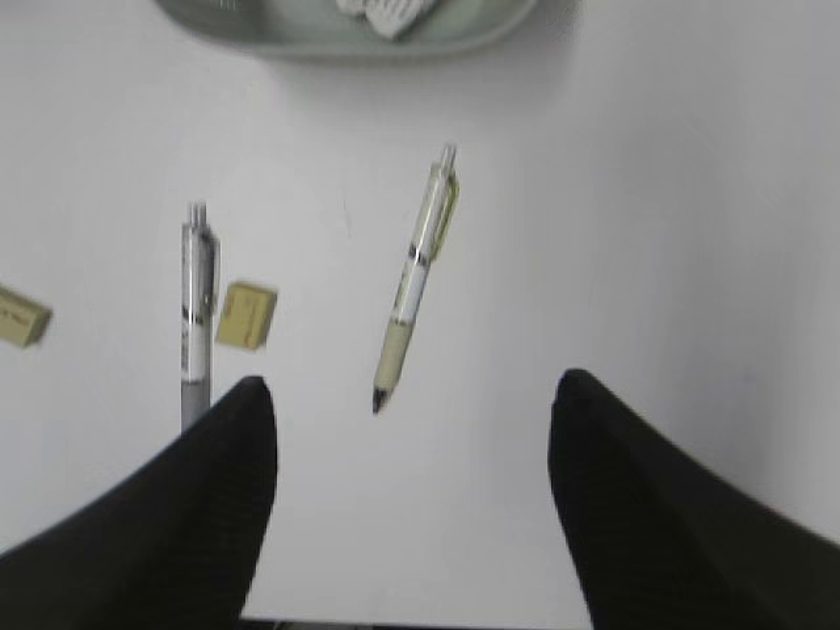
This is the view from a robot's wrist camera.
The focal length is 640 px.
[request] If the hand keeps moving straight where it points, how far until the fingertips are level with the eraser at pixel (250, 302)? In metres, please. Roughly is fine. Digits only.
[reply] 0.19
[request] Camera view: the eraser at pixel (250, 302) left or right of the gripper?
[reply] left
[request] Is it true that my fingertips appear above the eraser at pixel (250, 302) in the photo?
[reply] Nope.
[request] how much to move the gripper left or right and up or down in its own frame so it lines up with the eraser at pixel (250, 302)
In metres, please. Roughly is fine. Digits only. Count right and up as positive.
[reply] (-0.08, -0.06)
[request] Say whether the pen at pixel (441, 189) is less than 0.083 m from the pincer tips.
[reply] Nope.
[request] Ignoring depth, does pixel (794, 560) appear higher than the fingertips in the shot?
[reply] Nope.
